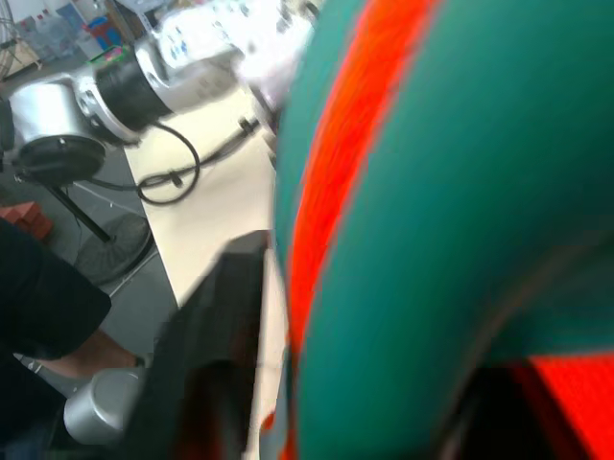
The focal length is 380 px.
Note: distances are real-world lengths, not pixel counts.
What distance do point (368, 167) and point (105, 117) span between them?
286 mm

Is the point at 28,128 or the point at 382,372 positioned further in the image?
the point at 28,128

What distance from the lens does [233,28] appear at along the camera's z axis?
0.801 feet

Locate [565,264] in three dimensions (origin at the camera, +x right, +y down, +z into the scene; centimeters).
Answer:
(4.3, 0.6, 6.0)

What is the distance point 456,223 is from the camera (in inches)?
2.15

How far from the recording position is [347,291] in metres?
0.06

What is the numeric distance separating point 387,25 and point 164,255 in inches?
11.89

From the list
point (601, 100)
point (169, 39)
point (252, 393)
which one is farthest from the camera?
point (169, 39)

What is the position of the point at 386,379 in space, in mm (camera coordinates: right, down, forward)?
(13, 24, 60)

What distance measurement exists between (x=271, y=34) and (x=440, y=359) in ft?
0.75

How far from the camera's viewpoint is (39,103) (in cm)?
27.9

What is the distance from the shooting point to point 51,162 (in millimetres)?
288

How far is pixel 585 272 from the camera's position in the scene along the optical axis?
6.3 centimetres

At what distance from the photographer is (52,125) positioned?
27.9 centimetres

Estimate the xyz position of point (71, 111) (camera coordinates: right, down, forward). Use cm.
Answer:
(-17.6, -9.0, 28.5)

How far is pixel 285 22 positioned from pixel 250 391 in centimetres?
23.0

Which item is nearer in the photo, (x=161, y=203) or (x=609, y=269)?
(x=609, y=269)

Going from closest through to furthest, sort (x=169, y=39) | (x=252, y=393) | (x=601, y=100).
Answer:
(x=601, y=100) → (x=252, y=393) → (x=169, y=39)

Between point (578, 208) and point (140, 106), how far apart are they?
0.961 feet

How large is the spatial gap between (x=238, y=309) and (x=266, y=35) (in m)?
0.21

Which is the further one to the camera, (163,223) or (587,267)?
(163,223)

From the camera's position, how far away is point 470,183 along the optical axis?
53 mm

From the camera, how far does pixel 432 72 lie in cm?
5.5
